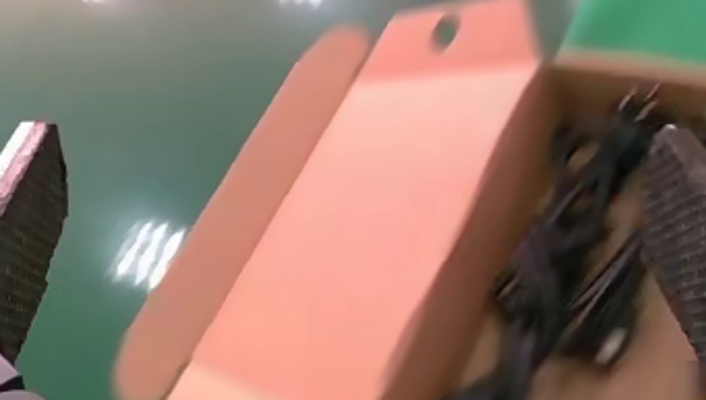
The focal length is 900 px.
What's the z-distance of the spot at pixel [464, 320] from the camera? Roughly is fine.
About 48 centimeters
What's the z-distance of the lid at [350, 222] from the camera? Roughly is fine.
About 55 centimeters
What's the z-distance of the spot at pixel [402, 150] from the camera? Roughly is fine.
About 56 centimeters
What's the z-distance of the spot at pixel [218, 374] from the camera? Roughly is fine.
About 54 centimeters
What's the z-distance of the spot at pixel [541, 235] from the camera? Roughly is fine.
About 48 centimeters
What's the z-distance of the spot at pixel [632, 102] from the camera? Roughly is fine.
About 49 centimeters
